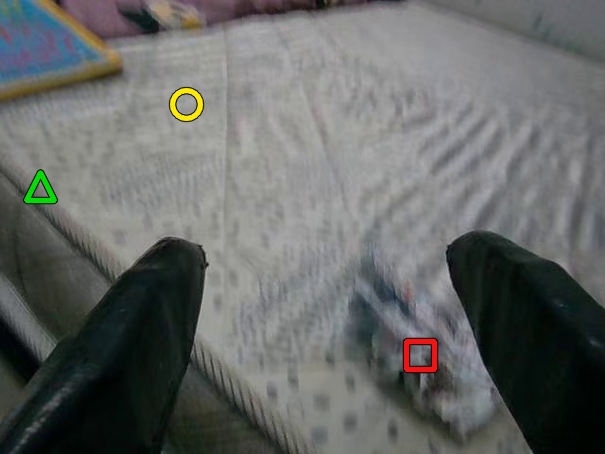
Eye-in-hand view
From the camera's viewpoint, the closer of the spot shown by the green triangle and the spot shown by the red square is the spot shown by the red square.
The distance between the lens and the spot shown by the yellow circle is 40.7 centimeters.
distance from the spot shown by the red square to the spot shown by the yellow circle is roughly 34.1 centimeters
